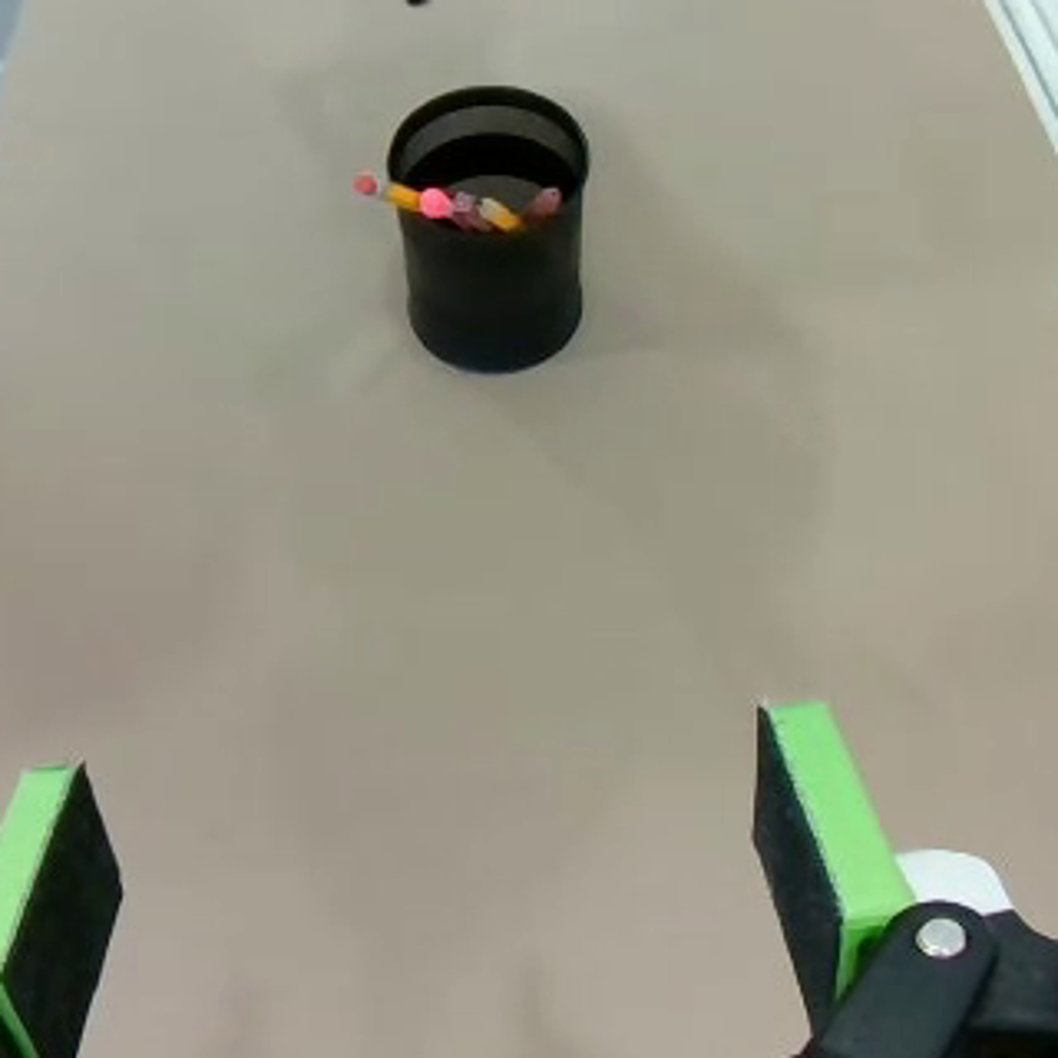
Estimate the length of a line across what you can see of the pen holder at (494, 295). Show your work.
Actual span ~ 12.5 cm
Edge pixels: (487, 87), (487, 371)
Span in pixels = 371 - 87 = 284 px
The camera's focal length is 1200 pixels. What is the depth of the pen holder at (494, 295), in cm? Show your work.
Distance from the camera = focal length * actual span / span in pixels = 1200 * 12.5 / 284 = 52.8 cm
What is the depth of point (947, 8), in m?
0.642
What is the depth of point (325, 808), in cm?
44.9
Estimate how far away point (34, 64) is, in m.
0.677
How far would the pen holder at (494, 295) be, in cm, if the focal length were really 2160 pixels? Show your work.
Distance from the camera = focal length * actual span / span in pixels = 2160 * 12.5 / 284 = 95.1 cm
